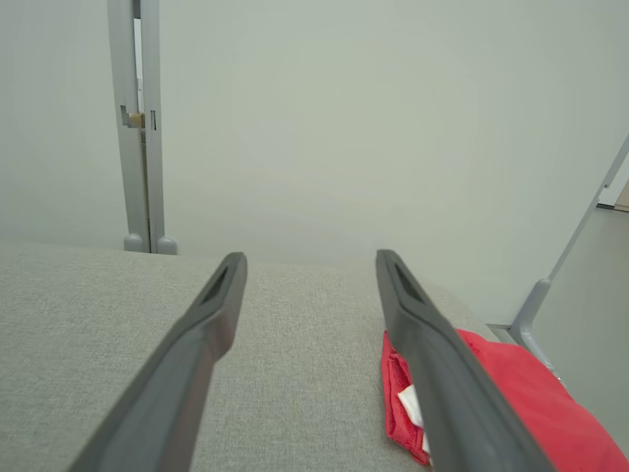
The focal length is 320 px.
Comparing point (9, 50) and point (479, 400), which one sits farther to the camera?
point (9, 50)

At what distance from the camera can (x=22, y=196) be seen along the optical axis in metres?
0.62

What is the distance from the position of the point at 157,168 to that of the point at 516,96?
71.6 centimetres

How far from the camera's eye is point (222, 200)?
0.67m

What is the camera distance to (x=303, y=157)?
25.43 inches

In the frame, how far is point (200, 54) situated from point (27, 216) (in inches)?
19.52

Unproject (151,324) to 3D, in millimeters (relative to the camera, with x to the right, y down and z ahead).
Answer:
(-150, 81, 290)

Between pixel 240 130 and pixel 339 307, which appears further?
pixel 240 130

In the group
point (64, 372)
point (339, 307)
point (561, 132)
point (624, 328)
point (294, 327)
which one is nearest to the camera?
point (64, 372)

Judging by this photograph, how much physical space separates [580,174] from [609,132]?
97 millimetres

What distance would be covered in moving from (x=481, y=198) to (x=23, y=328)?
78.8 cm

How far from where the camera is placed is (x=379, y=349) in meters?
0.33

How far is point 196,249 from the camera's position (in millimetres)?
718

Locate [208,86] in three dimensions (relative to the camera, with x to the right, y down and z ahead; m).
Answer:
(-0.192, -0.270, 0.572)

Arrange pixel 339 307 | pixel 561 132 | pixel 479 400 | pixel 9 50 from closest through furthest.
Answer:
1. pixel 479 400
2. pixel 339 307
3. pixel 9 50
4. pixel 561 132

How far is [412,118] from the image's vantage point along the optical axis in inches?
24.95

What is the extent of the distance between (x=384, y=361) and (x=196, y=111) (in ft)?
1.74

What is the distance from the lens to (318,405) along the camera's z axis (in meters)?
0.25

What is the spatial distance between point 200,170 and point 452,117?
1.659 feet

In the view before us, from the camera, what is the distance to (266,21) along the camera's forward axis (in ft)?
1.76

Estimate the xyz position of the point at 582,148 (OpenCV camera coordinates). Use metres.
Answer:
(0.564, -0.184, 0.690)

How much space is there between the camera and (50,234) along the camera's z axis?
2.164 ft

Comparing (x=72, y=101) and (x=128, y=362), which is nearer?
(x=128, y=362)
